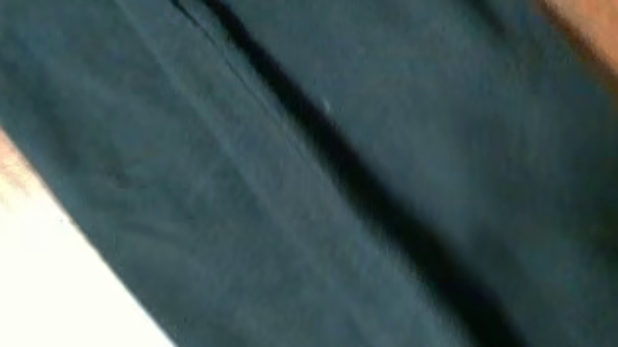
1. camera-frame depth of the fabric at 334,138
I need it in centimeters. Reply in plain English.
From the lens, the fabric at 334,138 is about 17.8 cm away.
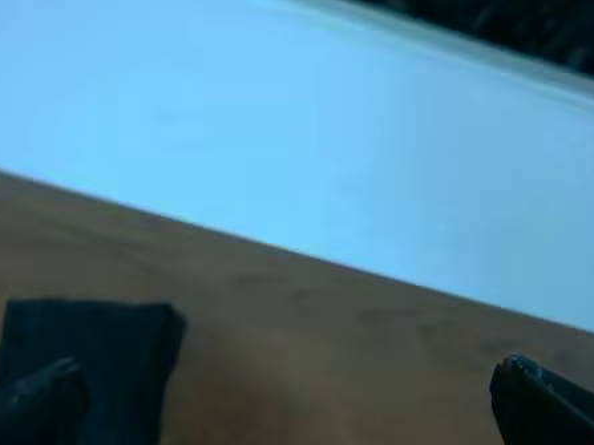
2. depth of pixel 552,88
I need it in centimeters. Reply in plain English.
From the lens, pixel 552,88 is about 53.4 cm away.
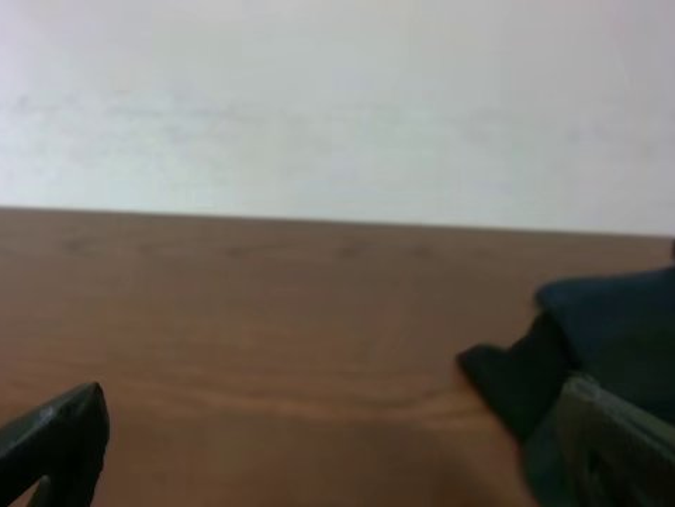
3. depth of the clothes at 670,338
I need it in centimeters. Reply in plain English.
From the lens, the clothes at 670,338 is about 30.7 cm away.
